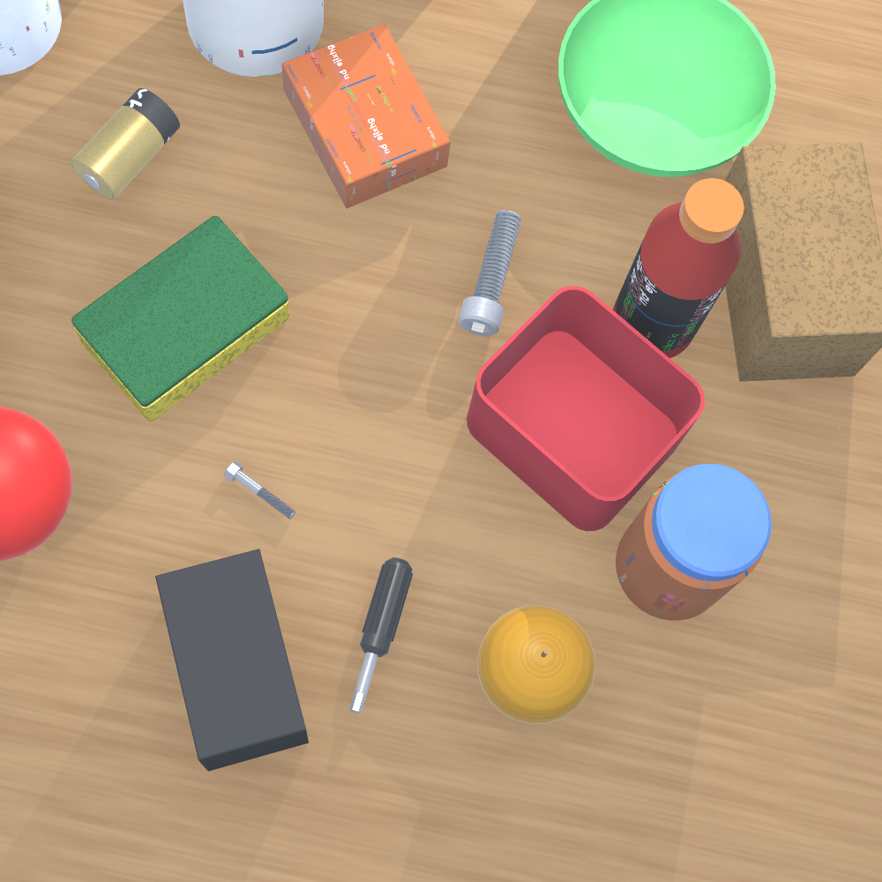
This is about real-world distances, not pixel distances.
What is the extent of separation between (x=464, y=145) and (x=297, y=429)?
21.1cm

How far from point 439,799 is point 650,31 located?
0.49 m

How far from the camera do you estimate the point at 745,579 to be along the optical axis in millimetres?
824

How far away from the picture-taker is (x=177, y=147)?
885 mm

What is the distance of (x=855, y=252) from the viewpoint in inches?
32.04

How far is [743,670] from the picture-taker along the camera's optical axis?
807 millimetres

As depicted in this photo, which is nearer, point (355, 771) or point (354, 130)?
point (355, 771)

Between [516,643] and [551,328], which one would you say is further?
[551,328]

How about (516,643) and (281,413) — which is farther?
(281,413)

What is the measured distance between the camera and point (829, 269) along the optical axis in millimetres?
809

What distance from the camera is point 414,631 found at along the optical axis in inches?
31.57

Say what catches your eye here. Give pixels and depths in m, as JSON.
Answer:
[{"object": "bin", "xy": [582, 407], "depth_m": 0.846}, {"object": "battery", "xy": [125, 144], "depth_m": 0.849}]

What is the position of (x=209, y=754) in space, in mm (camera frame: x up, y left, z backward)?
(-155, 114, -717)

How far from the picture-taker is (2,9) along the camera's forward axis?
83.0 cm

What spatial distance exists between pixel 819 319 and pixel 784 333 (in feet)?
0.07

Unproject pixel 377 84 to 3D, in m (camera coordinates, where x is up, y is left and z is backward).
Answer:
(0.214, 0.038, -0.872)

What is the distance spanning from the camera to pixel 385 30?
884 millimetres

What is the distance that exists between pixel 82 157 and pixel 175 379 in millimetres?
150
